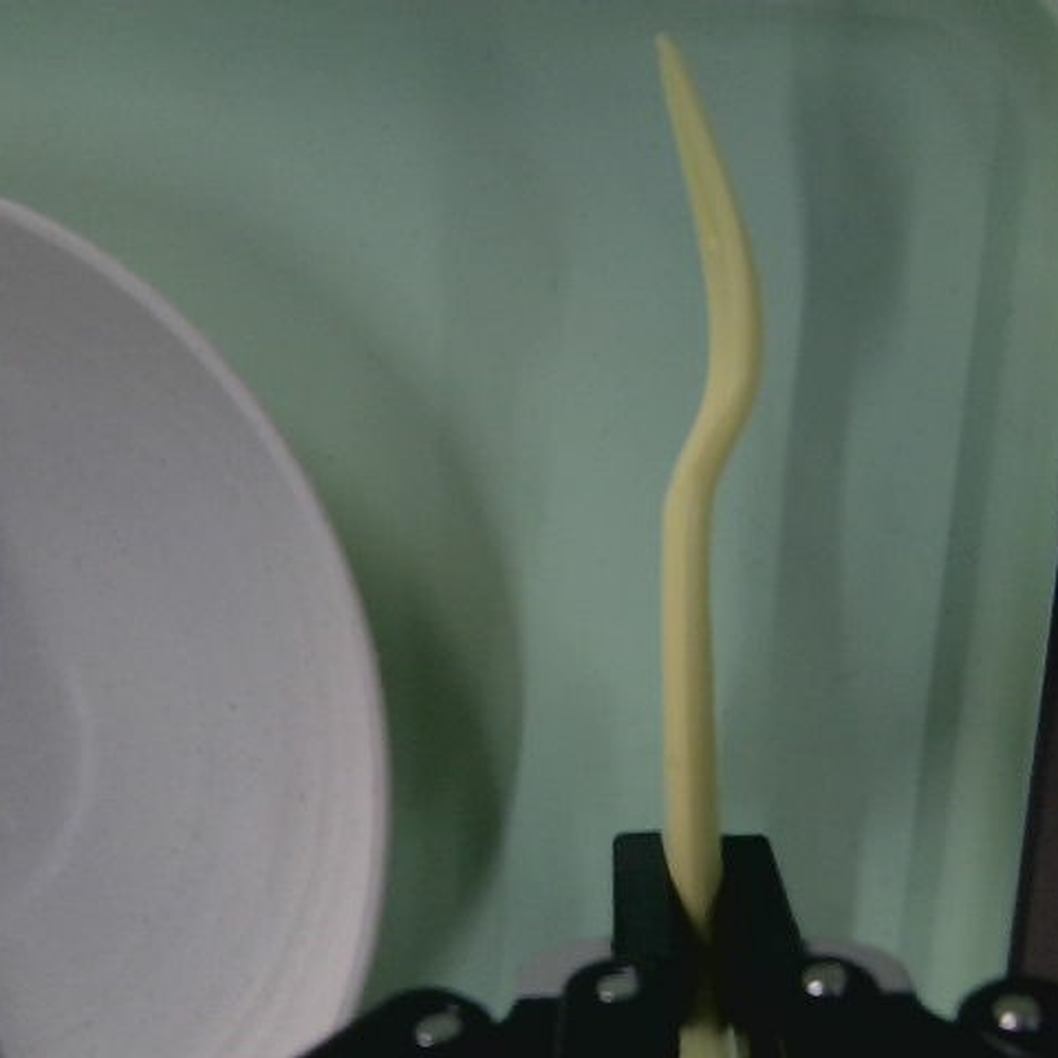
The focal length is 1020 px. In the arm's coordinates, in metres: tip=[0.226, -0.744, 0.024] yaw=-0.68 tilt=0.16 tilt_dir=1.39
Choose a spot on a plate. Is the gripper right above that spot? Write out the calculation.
Plate: pixel (162, 737)
Where the gripper would land: (691, 900)
Offset right in the picture ≈ -0.091 m
Offset up in the picture ≈ 0.025 m
Picture right, in the arm's axes = (cos(yaw), sin(yaw)) = (cos(-0.68), sin(-0.68)) = (0.778, -0.629)
Picture up, in the arm's axes = (-sin(yaw), cos(yaw)) = (0.629, 0.778)
Move = offset right × picture right + offset up × picture up = -0.091 × (0.778, -0.629) + 0.025 × (0.629, 0.778) = (-0.055, 0.077) m
New position = tip + move = (0.226, -0.744) + (-0.055, 0.077) = (0.171, -0.667) m
Distance to move = √((-0.055)² + 0.077²) = 0.095 m
Lined up (within 0.02 m)? 0.095 ≥ 0.02, so no
